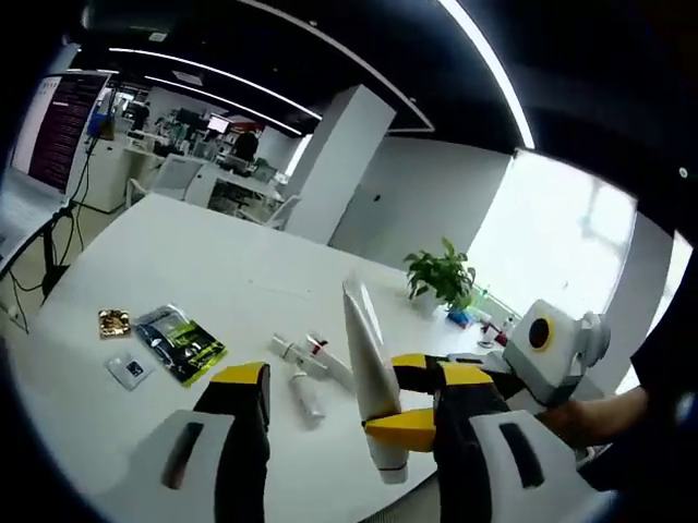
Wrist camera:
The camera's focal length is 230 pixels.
When the surface at (454, 404) and the surface at (496, 251) are compared by camera distance, the farther is the surface at (496, 251).
The estimated distance from the surface at (509, 362) to the surface at (494, 105) is 297 cm.
The camera is separated from the surface at (468, 208) by 259 cm.
